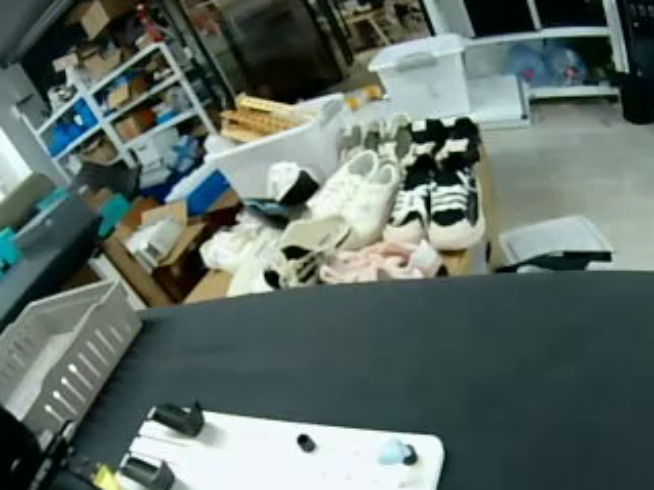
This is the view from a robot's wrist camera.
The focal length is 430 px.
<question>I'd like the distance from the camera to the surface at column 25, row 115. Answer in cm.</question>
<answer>427</answer>
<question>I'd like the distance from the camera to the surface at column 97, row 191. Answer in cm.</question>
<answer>363</answer>
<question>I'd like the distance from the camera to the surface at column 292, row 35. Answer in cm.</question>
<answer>395</answer>
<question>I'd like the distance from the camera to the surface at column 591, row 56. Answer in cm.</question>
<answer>233</answer>
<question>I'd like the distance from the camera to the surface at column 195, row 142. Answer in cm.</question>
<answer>360</answer>
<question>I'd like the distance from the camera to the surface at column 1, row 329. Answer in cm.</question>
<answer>112</answer>
